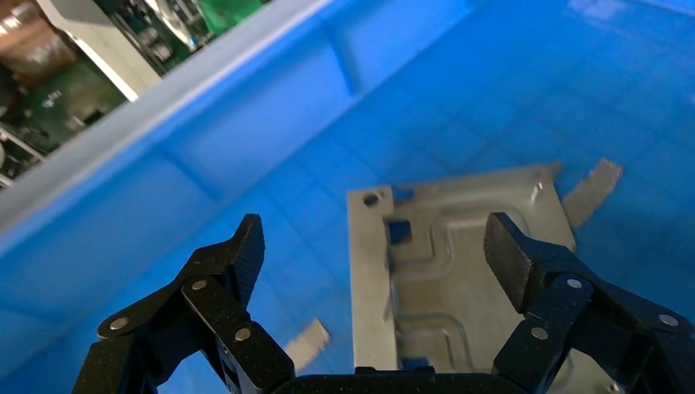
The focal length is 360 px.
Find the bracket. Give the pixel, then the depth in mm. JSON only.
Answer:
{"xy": [458, 271], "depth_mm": 205}

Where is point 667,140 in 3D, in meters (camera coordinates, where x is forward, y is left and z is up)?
(0.218, -0.197, 0.037)

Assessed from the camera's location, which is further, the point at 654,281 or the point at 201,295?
the point at 654,281

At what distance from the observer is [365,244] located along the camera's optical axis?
0.722 feet

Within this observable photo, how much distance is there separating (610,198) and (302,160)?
0.672 feet

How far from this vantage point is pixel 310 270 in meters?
0.23

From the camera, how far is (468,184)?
0.23m

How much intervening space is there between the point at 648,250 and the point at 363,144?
0.18 metres

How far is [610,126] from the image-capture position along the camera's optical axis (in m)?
0.23

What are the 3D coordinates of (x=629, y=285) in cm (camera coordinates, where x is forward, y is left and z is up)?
(18.6, -14.8, -4.4)

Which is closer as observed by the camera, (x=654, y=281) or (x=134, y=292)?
(x=654, y=281)

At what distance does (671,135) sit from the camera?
0.717 feet

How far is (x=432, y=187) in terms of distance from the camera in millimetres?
231

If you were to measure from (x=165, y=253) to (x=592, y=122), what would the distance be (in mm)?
313

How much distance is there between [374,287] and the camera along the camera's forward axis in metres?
0.20

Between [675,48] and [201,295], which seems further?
[675,48]

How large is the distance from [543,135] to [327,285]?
0.17 m

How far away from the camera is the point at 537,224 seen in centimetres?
20.8
